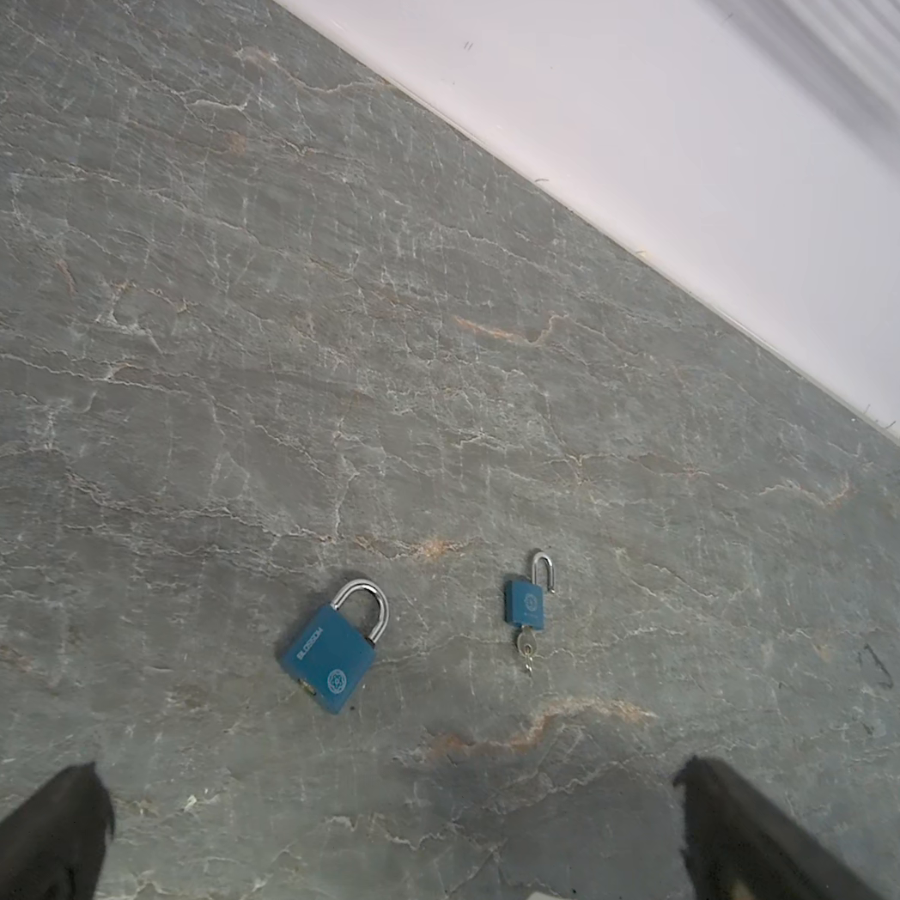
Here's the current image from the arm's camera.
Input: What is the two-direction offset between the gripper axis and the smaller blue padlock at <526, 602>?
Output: Move the gripper 9.2 cm to the right and 13.6 cm down.
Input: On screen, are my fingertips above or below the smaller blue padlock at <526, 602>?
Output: The fingertips appear below the smaller blue padlock at <526, 602> in the image.
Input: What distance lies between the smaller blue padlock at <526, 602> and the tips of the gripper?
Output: I'd put it at 27.3 cm.
